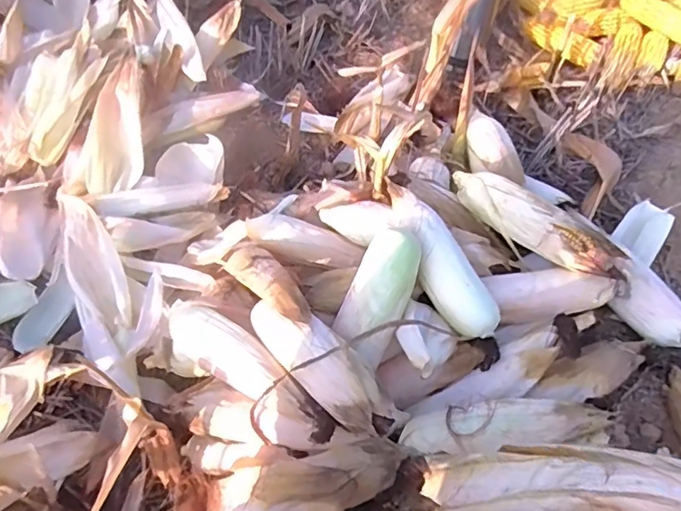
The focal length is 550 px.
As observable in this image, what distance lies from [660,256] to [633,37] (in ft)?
1.90

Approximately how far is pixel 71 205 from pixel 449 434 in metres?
0.59

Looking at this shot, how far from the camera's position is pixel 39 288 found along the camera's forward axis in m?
0.79

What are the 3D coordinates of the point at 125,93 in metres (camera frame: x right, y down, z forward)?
(-0.349, -0.264, 0.875)

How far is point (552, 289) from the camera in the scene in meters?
0.73

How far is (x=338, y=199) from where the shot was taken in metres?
0.79

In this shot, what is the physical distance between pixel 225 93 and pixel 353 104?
0.804ft

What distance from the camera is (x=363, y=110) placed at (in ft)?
3.47

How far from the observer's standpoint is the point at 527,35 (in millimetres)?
1269

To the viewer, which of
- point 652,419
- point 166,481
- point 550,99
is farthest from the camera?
point 550,99

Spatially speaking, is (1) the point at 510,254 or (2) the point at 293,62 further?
(2) the point at 293,62

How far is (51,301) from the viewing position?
30.99 inches

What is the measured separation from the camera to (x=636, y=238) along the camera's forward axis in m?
0.85

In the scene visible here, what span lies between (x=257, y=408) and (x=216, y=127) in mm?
580

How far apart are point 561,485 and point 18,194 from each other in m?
0.89

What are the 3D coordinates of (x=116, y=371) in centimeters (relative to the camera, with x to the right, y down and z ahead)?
(-28.5, 14.8, 68.4)

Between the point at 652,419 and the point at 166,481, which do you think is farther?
the point at 652,419

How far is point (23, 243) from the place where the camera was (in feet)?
2.78

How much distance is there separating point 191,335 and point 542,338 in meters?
0.43

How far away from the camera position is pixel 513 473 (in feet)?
1.17

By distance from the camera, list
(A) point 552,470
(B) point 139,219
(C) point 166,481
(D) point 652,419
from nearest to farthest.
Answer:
(A) point 552,470
(C) point 166,481
(D) point 652,419
(B) point 139,219

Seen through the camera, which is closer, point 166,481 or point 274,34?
point 166,481

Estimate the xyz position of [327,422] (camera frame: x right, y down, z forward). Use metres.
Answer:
(-0.014, 0.174, 0.577)
